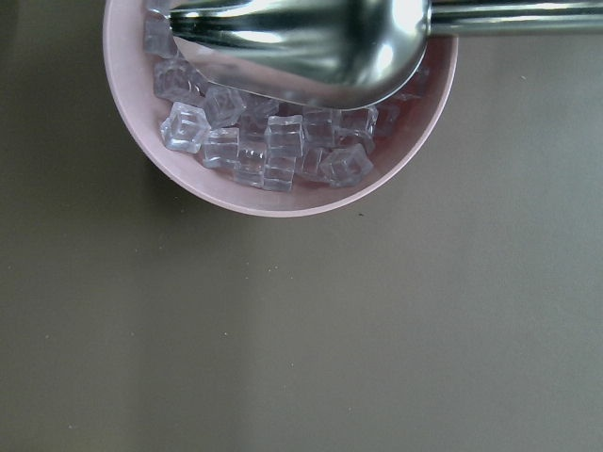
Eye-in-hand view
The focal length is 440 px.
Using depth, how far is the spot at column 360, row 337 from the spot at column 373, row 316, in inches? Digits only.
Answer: 0.8
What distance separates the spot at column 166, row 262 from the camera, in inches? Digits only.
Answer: 13.8
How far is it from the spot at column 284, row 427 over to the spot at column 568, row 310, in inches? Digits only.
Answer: 9.8
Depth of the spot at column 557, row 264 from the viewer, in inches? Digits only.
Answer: 13.6
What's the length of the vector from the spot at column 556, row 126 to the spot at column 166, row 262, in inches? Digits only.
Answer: 12.8
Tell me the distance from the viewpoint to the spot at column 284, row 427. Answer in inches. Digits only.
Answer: 14.0
